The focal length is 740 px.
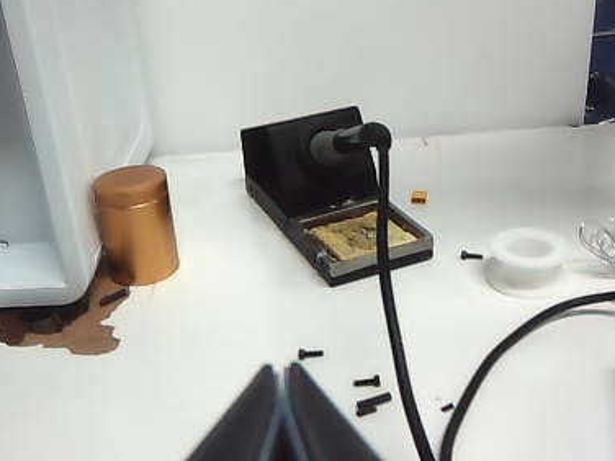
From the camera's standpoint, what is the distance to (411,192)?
0.567m

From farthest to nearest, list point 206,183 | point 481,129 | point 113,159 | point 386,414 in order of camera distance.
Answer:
point 481,129
point 206,183
point 113,159
point 386,414

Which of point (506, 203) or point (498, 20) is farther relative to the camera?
point (498, 20)

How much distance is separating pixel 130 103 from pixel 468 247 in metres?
0.276

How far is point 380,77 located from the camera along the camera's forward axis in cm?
64.9

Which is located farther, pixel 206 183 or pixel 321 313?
pixel 206 183

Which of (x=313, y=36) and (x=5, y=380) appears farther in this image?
(x=313, y=36)

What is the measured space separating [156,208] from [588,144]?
0.372 meters

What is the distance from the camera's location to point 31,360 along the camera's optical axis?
1.335ft

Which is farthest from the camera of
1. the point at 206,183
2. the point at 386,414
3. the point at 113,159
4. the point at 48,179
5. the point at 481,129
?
the point at 481,129

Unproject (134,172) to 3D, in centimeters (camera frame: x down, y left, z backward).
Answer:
(-3.7, 10.9, -46.2)

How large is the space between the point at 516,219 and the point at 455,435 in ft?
0.714

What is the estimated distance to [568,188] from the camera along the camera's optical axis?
559mm

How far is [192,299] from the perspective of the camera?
451 millimetres

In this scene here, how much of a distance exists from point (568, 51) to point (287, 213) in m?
0.311

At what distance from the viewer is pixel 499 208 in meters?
0.539

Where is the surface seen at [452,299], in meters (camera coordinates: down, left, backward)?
(0.040, -0.084, -0.441)

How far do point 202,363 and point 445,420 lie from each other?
0.422ft

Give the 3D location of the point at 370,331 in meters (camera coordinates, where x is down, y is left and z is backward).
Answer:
(0.056, -0.035, -0.419)

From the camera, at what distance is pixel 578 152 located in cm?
61.4

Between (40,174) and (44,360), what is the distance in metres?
0.113

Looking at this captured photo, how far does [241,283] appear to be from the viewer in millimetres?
465

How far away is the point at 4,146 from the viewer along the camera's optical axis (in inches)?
17.00
